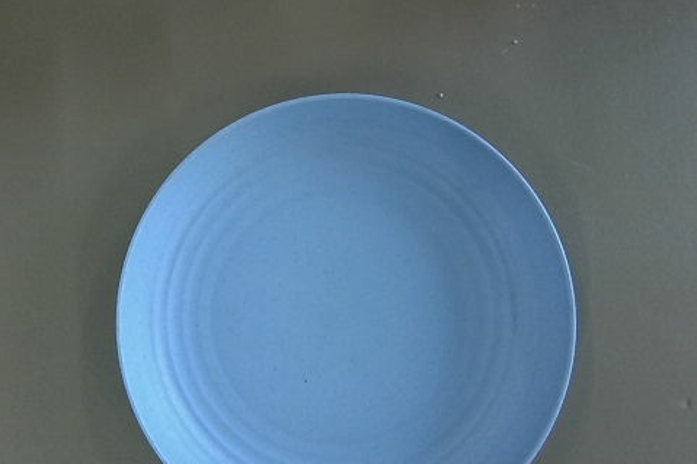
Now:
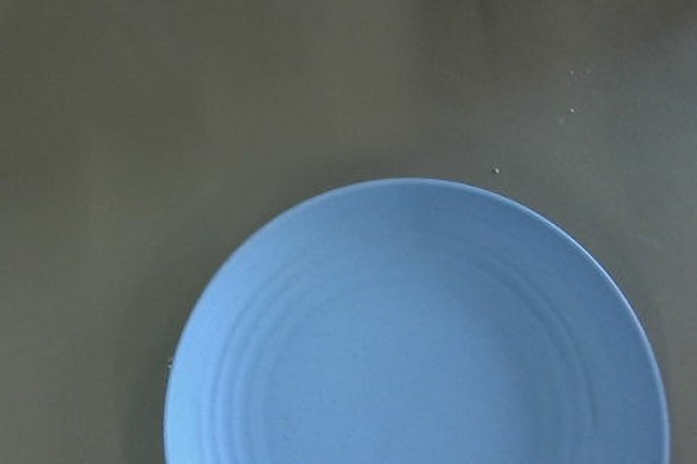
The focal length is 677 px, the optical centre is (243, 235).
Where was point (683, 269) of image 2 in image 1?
[609, 194]
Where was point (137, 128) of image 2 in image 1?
[107, 42]
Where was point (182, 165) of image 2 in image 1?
[148, 78]
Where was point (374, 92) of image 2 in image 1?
[330, 17]
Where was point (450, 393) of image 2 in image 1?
[385, 298]
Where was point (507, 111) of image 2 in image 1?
[453, 39]
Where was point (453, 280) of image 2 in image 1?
[393, 194]
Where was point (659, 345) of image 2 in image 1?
[583, 263]
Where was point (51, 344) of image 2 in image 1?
[21, 239]
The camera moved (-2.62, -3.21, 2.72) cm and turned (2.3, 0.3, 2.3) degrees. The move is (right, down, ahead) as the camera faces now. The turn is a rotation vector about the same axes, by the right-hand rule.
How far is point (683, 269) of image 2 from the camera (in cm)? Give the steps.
Same point in image 1: (609, 194)
Lens distortion: small
Corrected for the turn = (609, 194) rotated by (-2.3, -0.3, -2.3) degrees = (602, 207)
Disparity in x = 602 - 683 = -81 px
Pixels from centre = 602 - 243 = 359 px
Depth = (focal length * move right - pixels from centre * move ahead) / disparity = (677 * (-2.62) - 359 * 2.72) / (-81) = (-1773.74 - 976.48) / (-81) = -2750.22 / (-81) = 34.0 cm
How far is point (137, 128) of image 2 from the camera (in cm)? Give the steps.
Same point in image 1: (107, 42)
Lens distortion: small
Corrected for the turn = (107, 42) rotated by (-2.3, -0.3, -2.3) degrees = (98, 76)
Disparity in y = 76 - 128 = -52 px
Pixels from centre = 76 - 235 = -159 px
Depth = (focal length * move down - pixels from centre * move ahead) / disparity = (677 * (-3.21) - (-159) * 2.72) / (-52) = (-2173.17 - (-432.48)) / (-52) = -1740.69 / (-52) = 33.5 cm
